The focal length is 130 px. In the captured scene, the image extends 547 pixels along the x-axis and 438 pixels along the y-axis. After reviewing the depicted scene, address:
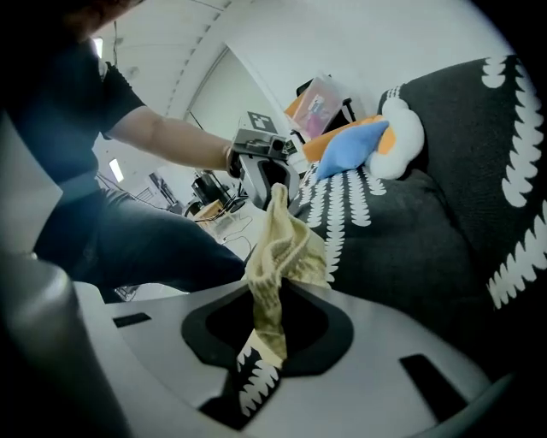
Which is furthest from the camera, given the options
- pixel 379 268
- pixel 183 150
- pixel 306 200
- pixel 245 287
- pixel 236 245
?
pixel 236 245

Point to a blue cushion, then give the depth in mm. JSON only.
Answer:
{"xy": [347, 145], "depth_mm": 411}

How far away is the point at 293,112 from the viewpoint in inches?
46.43

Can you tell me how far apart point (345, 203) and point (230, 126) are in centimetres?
256.3

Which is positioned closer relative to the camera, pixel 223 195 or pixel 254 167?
pixel 254 167

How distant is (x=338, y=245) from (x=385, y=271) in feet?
0.372

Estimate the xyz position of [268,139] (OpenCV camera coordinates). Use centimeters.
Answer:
(-0.7, -13.2, 20.4)

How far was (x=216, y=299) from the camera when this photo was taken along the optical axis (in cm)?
6.7

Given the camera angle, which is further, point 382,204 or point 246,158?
point 382,204

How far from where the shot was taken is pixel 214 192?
8.614 feet

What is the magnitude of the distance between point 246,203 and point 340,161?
7.341 feet

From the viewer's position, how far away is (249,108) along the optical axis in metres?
1.694

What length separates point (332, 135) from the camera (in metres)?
0.725

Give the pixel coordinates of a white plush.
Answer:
(403, 138)

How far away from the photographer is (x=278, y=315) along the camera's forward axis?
94 millimetres

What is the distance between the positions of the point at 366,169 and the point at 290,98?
1582mm

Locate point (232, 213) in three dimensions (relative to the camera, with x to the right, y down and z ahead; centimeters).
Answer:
(-77.8, -5.5, 244.0)

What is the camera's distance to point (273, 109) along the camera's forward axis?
156.0 centimetres

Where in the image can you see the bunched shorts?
[281,249]

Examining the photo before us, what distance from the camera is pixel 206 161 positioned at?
0.263 m
